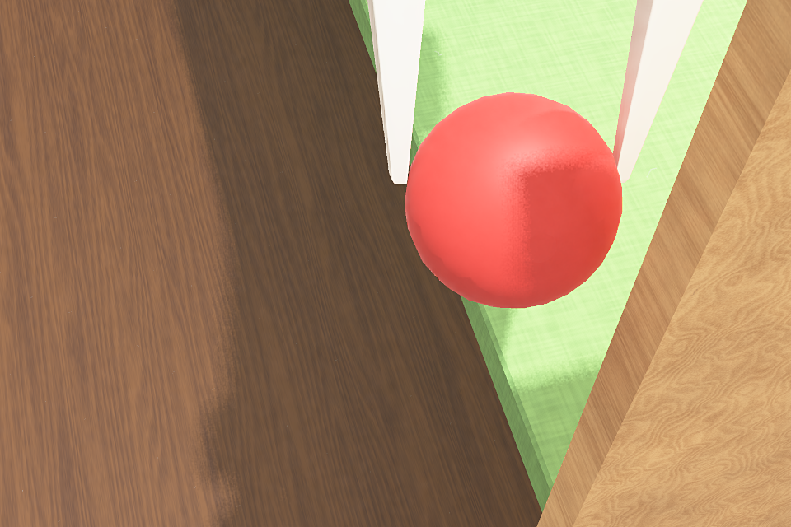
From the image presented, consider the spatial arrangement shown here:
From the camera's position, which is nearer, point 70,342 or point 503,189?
point 503,189

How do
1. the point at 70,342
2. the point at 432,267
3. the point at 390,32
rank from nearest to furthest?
the point at 390,32 → the point at 432,267 → the point at 70,342

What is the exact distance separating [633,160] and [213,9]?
66.31 inches

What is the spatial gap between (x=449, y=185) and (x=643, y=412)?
0.329 feet

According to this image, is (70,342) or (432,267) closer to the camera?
(432,267)

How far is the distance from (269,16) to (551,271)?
1.68 m

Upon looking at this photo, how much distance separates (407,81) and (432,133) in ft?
0.08

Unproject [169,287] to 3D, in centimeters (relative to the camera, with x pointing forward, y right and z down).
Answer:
(159.9, -33.7, 3.6)

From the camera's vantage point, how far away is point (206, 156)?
1.74 metres

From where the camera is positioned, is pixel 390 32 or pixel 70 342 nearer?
pixel 390 32

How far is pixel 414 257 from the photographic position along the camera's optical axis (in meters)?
1.65

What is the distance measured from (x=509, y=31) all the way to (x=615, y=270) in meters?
0.18

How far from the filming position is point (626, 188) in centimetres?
58.5

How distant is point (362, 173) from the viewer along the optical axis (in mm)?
1734

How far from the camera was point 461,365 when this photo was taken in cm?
154.2

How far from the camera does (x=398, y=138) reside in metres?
0.34

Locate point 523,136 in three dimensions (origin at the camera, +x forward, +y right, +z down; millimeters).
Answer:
(321, 38, -38)

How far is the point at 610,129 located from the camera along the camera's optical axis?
609 millimetres

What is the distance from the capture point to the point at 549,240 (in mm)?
323

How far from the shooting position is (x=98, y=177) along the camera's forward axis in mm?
1711

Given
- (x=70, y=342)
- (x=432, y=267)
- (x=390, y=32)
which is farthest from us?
(x=70, y=342)

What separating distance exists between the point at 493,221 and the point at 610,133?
1.010ft

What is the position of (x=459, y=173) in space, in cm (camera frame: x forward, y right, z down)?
(32.3, 1.9, -2.7)
